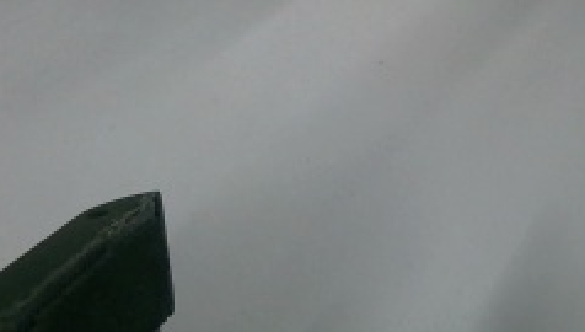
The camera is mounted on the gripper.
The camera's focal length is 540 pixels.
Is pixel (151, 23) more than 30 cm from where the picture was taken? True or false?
False

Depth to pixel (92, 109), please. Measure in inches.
7.3 in

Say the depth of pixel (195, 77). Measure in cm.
19.1 cm

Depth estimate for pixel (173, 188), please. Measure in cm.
16.4 cm

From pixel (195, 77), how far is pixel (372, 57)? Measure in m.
0.063 m

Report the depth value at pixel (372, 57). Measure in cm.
19.5 cm

